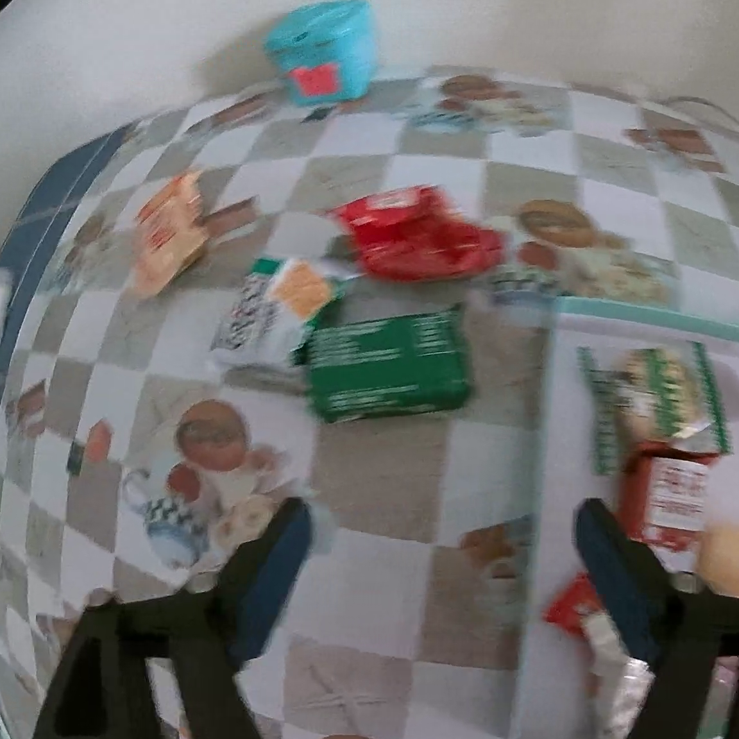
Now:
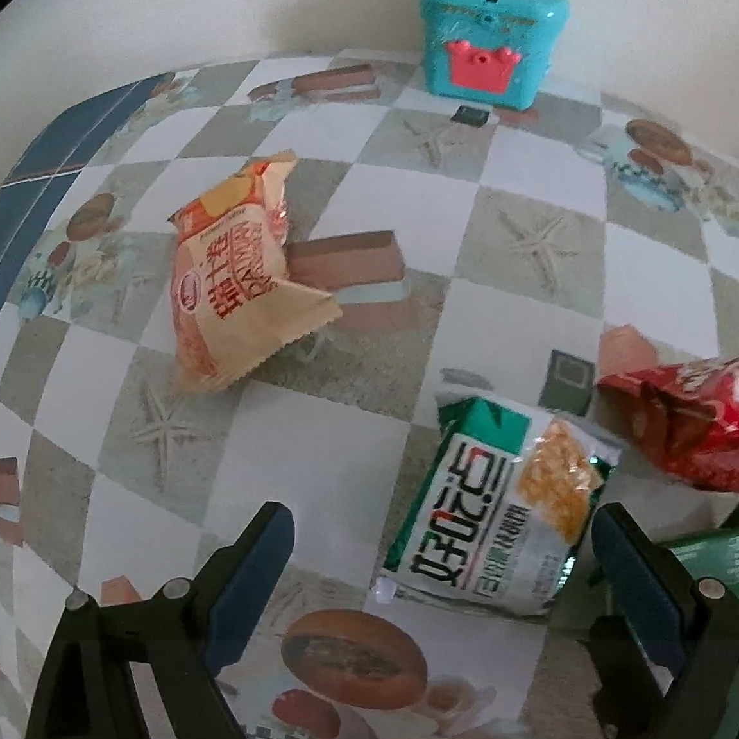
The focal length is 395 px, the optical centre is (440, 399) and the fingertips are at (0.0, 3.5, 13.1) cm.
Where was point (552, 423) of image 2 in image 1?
[297, 261]
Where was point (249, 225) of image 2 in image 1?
[168, 206]
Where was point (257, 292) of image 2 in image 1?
[170, 236]
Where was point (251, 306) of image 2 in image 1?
[167, 244]
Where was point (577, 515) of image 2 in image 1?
[309, 305]
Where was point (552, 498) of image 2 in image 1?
[292, 297]
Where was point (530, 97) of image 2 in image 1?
[360, 88]
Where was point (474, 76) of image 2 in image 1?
[314, 87]
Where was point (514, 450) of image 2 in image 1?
[273, 276]
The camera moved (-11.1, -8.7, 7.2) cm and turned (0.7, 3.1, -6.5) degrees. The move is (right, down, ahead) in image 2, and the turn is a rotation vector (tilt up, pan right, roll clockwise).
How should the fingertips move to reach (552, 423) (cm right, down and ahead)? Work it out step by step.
In image 1: (297, 261)
Lens distortion: too large to triangulate
Depth by eye ~ 11.6 cm
Right of the camera = (x - centre x) * depth / focal length = (552 - 440) * 11.6 / 395 = 3.3 cm
Down from the camera = (y - centre y) * depth / focal length = (423 - 399) * 11.6 / 395 = 0.7 cm
Offset = (right, down, depth) - fingertips = (3.3, 0.7, 11.6) - (0.0, 3.5, 13.1) = (3.3, -2.8, -1.5) cm
Between the fingers? no
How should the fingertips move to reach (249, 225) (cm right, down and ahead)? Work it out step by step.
In image 1: (168, 206)
Lens distortion: too large to triangulate
Depth by eye ~ 11.6 cm
Right of the camera ~ -6.6 cm
Down from the camera ~ -6.0 cm
Offset = (right, down, depth) - fingertips = (-6.6, -6.0, 11.6) - (0.0, 3.5, 13.1) = (-6.6, -9.5, -1.5) cm
Between the fingers? no
